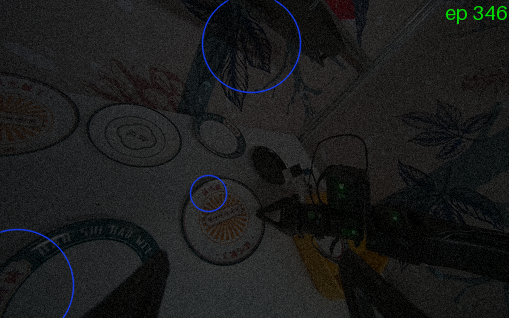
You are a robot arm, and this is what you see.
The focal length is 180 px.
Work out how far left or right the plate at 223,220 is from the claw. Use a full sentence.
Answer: For the fingers to line up with the plate at 223,220, the hand should shift 7cm to the left.
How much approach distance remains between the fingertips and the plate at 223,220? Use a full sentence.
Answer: Measured along the approach axis, the fingertips are short of the plate at 223,220 by 24cm.
